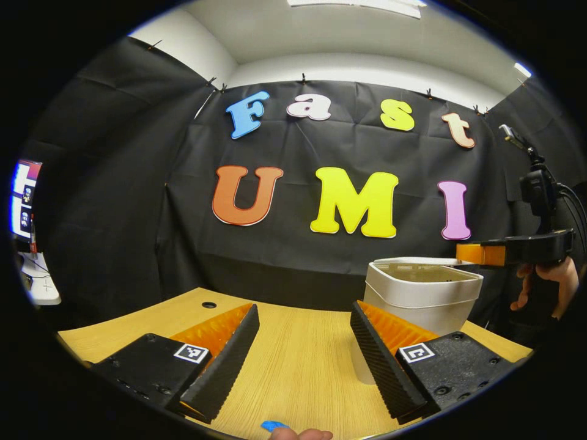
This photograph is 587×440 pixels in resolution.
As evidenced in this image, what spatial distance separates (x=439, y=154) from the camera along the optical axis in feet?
2.10

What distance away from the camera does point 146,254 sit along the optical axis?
25.45 inches

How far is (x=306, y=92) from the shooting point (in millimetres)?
778

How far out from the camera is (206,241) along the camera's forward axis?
714 millimetres

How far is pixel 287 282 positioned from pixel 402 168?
0.66 metres

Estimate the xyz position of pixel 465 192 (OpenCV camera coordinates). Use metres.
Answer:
(0.723, -0.145, 0.585)

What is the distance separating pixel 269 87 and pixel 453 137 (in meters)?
0.98

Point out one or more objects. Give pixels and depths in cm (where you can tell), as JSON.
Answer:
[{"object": "pale wood-grain desk", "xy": [299, 360], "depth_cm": 31.7}, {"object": "lit screen", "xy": [24, 198]}, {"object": "bin", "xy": [428, 293], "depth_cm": 18.7}]

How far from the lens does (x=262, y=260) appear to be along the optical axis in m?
0.68

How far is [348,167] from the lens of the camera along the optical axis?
0.69 meters

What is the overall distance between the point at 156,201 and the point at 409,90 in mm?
1428

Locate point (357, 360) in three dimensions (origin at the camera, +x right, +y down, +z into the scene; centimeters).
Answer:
(12.2, 32.4, 28.3)

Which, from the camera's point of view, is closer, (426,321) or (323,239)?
(426,321)

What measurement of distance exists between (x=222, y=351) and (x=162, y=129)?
99.3 centimetres

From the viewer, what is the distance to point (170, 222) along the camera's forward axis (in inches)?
28.41

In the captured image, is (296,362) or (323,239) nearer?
(296,362)

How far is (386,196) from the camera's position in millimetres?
653

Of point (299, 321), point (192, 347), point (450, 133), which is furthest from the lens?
point (450, 133)
